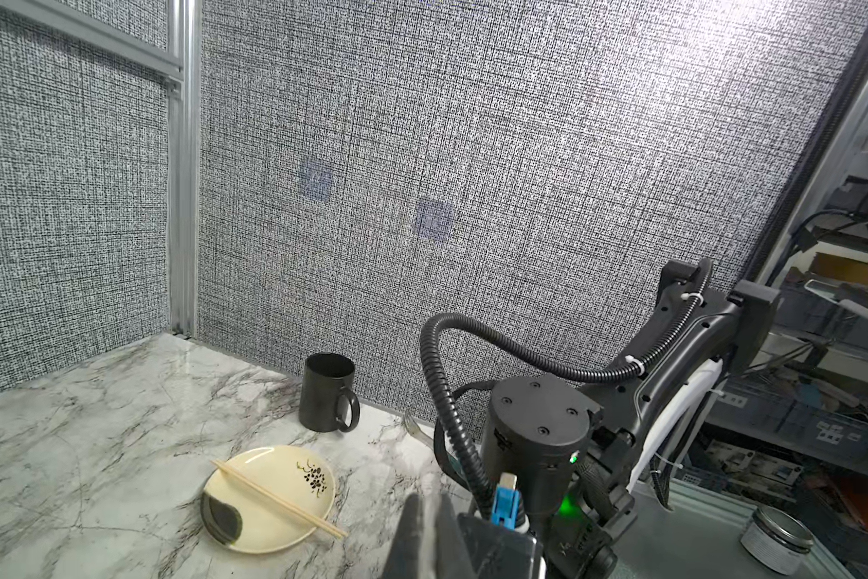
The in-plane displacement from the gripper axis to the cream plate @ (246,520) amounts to 0.196 metres left and 0.280 metres down.
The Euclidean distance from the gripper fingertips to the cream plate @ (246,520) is 0.389 metres.
